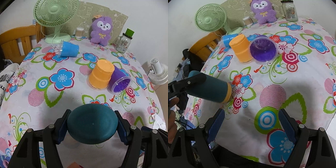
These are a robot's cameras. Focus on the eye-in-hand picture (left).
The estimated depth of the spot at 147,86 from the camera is 33.2 cm.
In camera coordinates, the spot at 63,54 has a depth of 30.5 cm.
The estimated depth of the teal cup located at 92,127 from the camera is 7.0 cm.
